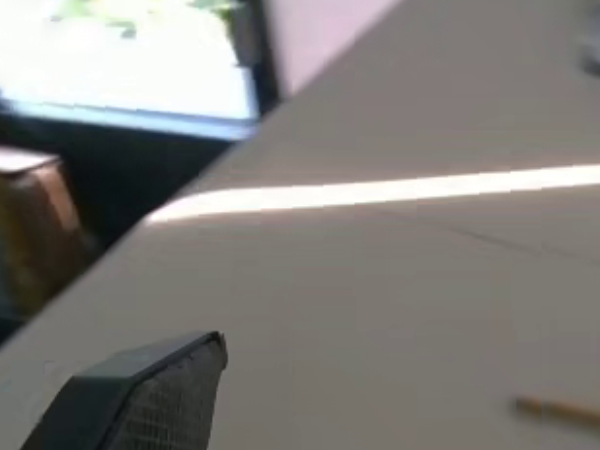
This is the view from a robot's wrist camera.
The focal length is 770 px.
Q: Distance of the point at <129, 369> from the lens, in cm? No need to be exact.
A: 9cm
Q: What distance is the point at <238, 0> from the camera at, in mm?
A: 1137mm
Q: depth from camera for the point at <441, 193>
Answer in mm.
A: 366mm
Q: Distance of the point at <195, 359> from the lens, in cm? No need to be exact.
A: 9cm
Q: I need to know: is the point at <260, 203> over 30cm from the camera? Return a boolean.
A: true
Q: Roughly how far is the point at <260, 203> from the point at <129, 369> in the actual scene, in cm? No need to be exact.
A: 29cm
